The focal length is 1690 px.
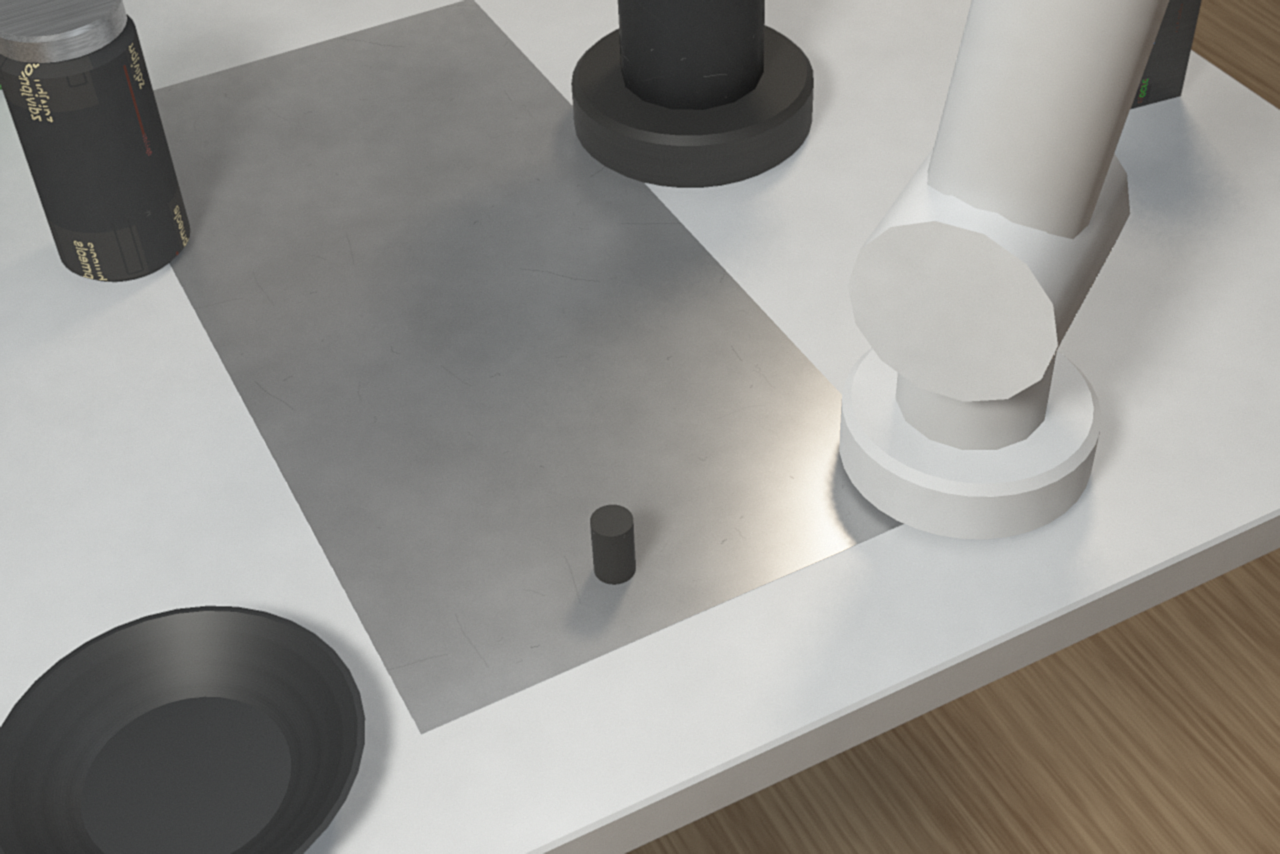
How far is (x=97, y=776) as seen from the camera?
2.195ft

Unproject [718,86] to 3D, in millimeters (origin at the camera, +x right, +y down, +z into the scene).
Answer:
(43, -189, 935)

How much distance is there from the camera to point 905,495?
74.0 centimetres

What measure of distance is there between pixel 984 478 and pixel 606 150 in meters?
0.331

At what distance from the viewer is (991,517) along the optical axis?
28.87 inches

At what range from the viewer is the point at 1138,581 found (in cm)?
73.2

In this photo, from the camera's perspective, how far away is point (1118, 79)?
1.995ft

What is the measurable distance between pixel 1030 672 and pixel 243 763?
97.4 cm

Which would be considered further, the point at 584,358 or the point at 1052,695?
the point at 1052,695

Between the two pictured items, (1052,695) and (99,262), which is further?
(1052,695)

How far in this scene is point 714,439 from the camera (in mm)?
800

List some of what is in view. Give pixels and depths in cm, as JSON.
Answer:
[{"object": "jar", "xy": [92, 136], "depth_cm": 83.6}, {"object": "cap", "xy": [613, 544], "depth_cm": 71.8}]

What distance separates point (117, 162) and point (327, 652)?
31.1cm

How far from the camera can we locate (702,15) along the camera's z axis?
2.955ft

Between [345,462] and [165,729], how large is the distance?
0.539 feet

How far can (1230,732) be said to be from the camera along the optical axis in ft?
4.743

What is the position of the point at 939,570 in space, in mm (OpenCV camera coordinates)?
(131, 63, 737)
